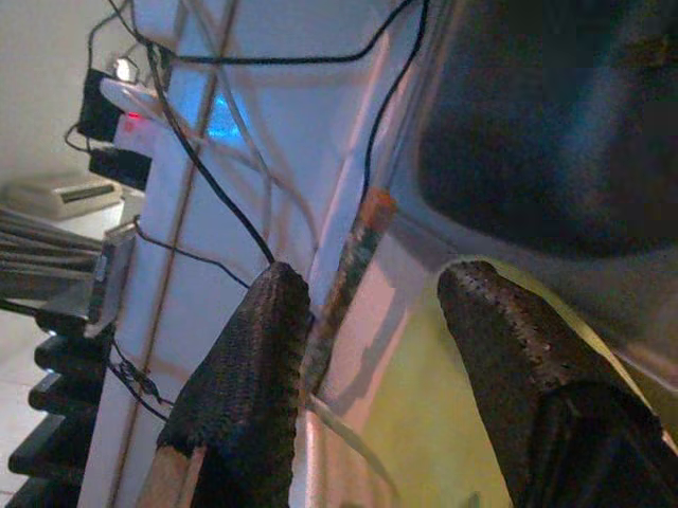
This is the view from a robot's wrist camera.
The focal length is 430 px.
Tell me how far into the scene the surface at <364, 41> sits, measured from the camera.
45.0 cm

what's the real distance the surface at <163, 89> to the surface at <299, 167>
15.5 cm

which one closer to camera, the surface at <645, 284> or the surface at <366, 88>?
The surface at <645, 284>

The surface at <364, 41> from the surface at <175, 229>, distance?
28.4 cm

